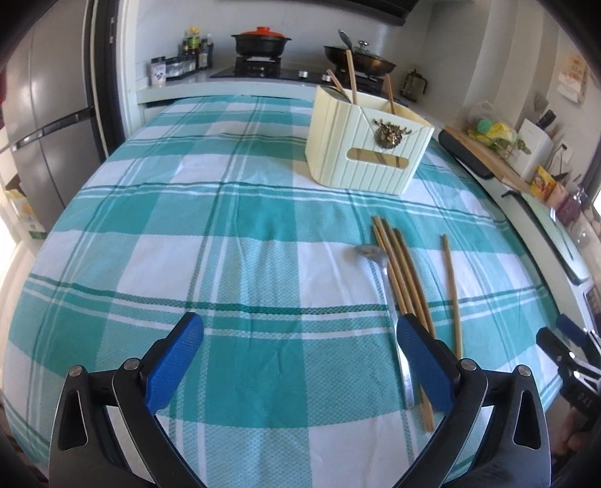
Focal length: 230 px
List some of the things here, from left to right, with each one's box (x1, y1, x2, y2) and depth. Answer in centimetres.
- black gas stove: [211, 57, 383, 96]; 71.4 cm
- white knife block: [305, 86, 434, 196]; 27.7 cm
- black pot: [324, 46, 396, 77]; 66.2 cm
- metal spoon: [355, 245, 415, 409]; 23.8 cm
- wooden chopstick: [372, 216, 435, 432]; 21.1 cm
- wooden chopstick: [383, 219, 428, 330]; 22.9 cm
- wooden chopstick: [394, 228, 436, 339]; 19.5 cm
- metal kettle: [401, 69, 428, 102]; 91.2 cm
- wooden chopstick: [441, 235, 463, 359]; 23.5 cm

